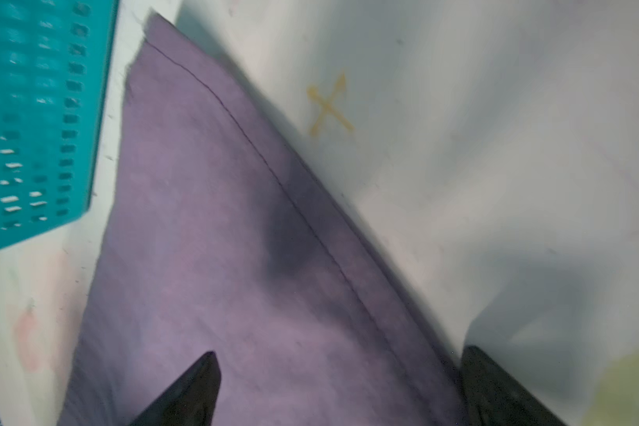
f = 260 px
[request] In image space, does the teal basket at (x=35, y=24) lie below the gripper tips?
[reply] no
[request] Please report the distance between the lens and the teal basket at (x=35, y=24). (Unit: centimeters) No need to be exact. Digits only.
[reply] 14
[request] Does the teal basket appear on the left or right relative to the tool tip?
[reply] left
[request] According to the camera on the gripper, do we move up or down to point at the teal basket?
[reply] up
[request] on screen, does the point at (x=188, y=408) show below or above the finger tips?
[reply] below
